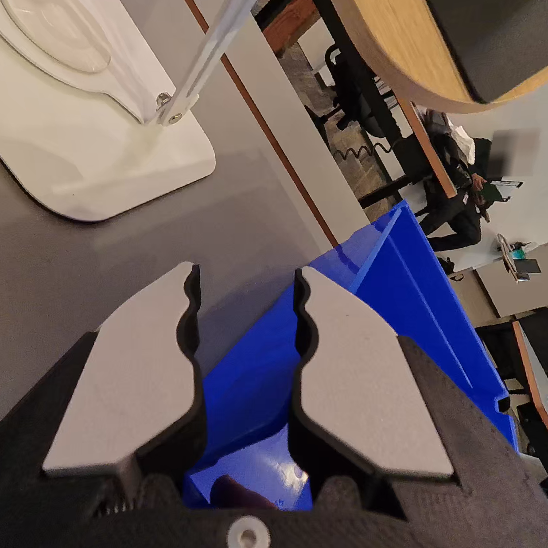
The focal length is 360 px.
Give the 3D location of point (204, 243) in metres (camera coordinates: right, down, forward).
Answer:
(-0.051, -0.021, 0.251)

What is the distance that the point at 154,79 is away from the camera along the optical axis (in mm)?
273

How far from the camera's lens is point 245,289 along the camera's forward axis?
269 millimetres

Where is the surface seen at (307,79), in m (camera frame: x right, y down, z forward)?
(0.298, -1.836, 3.515)

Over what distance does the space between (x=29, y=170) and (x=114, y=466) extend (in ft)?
0.536

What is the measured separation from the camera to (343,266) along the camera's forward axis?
0.703ft

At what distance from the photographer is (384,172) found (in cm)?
448.0

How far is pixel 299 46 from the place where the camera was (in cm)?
371.4

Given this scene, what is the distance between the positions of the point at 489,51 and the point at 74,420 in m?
0.163

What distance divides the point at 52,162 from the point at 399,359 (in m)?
0.187

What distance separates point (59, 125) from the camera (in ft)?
0.622

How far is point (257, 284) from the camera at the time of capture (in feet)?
0.929

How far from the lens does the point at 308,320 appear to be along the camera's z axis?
100 millimetres

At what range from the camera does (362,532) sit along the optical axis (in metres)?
0.050

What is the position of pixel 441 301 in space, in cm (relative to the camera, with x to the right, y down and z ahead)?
(15.4, 2.7, 34.4)
